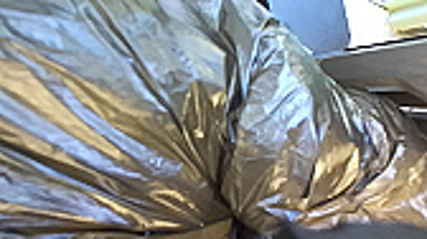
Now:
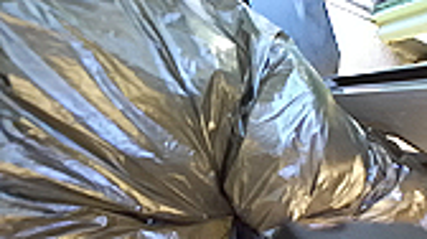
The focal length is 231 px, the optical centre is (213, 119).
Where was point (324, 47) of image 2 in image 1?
[329, 24]
